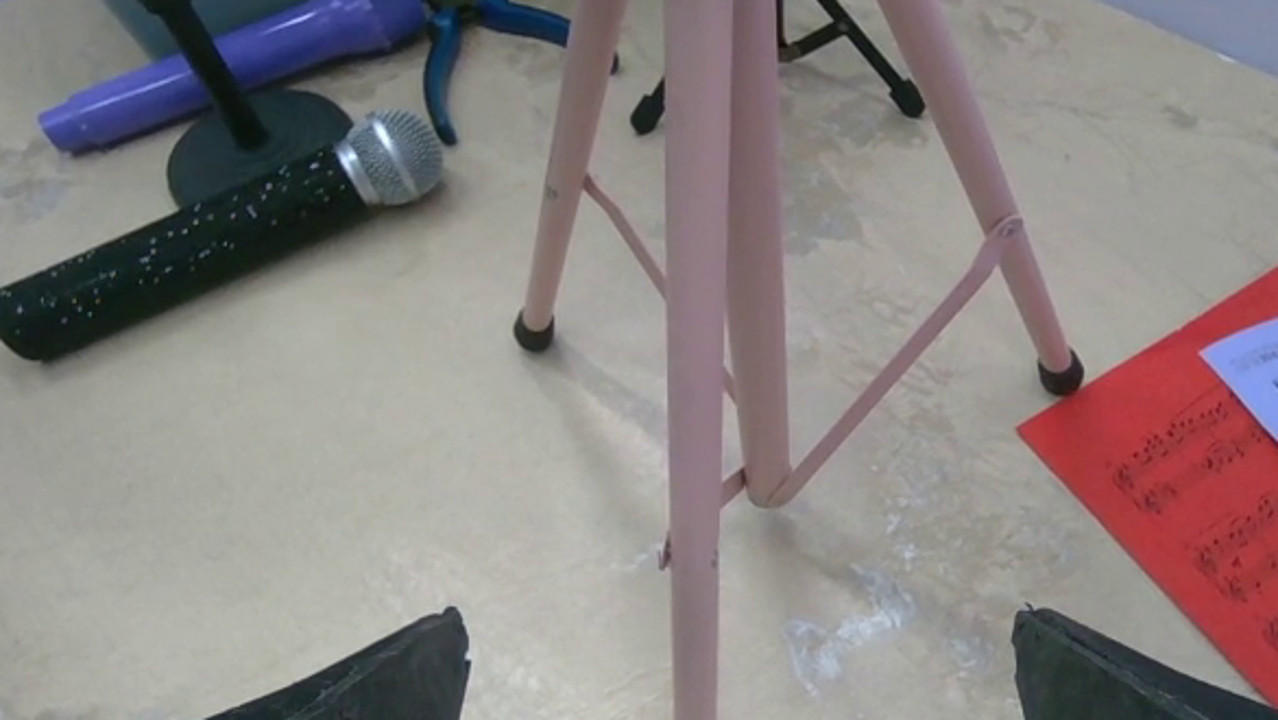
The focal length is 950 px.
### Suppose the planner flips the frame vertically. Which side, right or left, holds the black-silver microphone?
left

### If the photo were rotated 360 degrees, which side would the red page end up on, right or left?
right

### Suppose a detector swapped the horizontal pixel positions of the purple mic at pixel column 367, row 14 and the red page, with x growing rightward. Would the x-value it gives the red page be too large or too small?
too small

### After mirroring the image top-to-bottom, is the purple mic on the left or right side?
left

